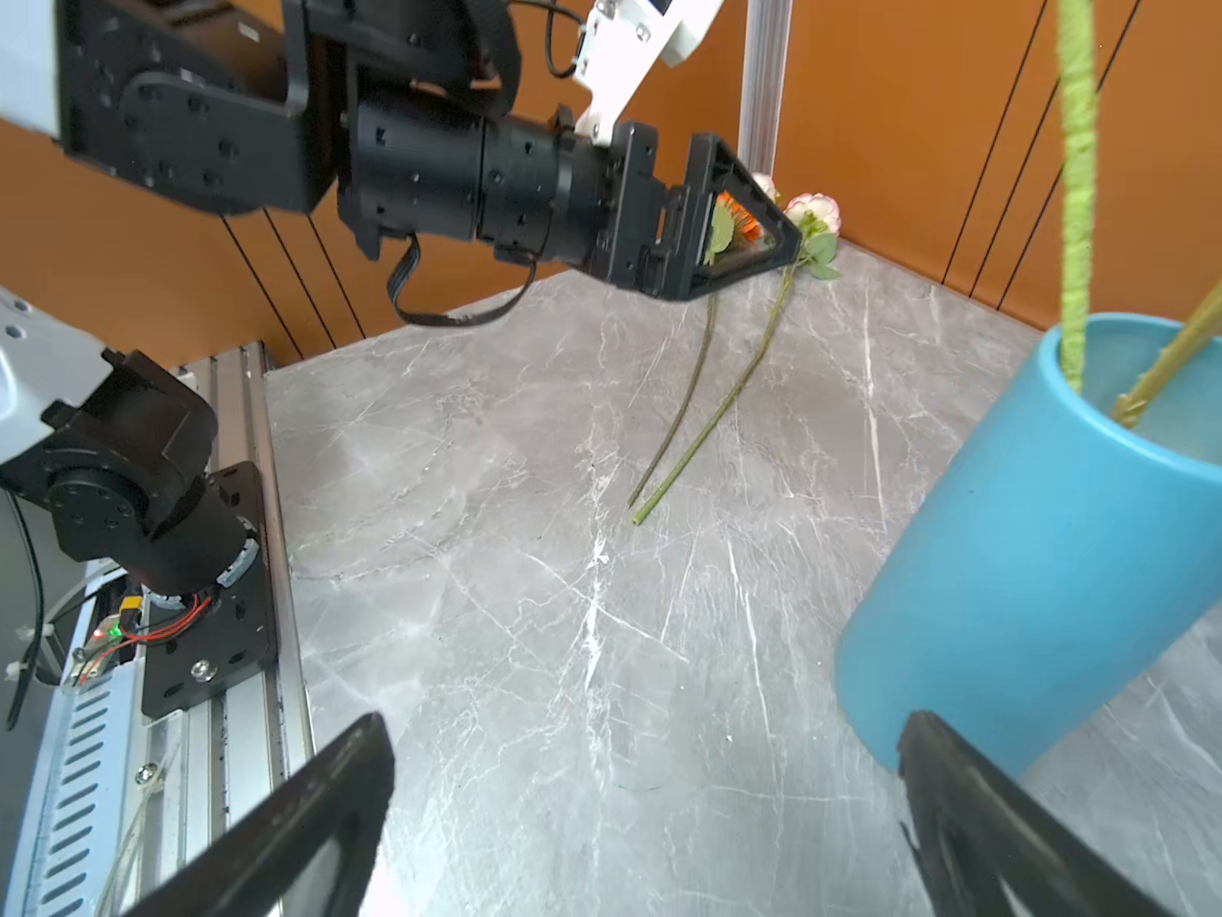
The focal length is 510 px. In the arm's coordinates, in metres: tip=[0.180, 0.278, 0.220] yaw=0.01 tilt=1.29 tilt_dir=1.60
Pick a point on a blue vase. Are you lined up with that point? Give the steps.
Blue vase: at (1083, 533)
Spot straight below the gripper: below the picture
Gap right in the picture ≈ 0.126 m
Gap up in the picture ≈ 0.055 m
Picture right, in the arm's axes = (cos(yaw), sin(yaw)) = (cos(0.01), sin(0.01)) = (1.000, 0.010)
Picture up, in the arm's axes = (-sin(yaw), cos(yaw)) = (-0.010, 1.000)
Move = gap right · picture right + gap up · picture up = 0.126 · (1.000, 0.010) + 0.055 · (-0.010, 1.000) = (0.125, 0.056) m
Target = tip + move = (0.180, 0.278) + (0.125, 0.056) = (0.305, 0.334) m
Distance to move = √(0.125² + 0.056²) = 0.137 m
Lined up (within 0.02 m)? 0.137 ≥ 0.02, so no
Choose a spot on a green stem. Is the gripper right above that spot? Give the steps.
Green stem: at (680, 466)
Spot straight below the gripper: below the picture
Gap right in the picture ≈ 0.024 m
Gap up in the picture ≈ 0.266 m
Picture right, in the arm's axes = (cos(yaw), sin(yaw)) = (cos(0.01), sin(0.01)) = (1.000, 0.010)
Picture up, in the arm's axes = (-sin(yaw), cos(yaw)) = (-0.010, 1.000)
Move = gap right · picture right + gap up · picture up = 0.024 · (1.000, 0.010) + 0.266 · (-0.010, 1.000) = (0.021, 0.266) m
Target = tip + move = (0.180, 0.278) + (0.021, 0.266) = (0.201, 0.544) m
Distance to move = √(0.021² + 0.266²) = 0.267 m
Lined up (within 0.02 m)? 0.267 ≥ 0.02, so no
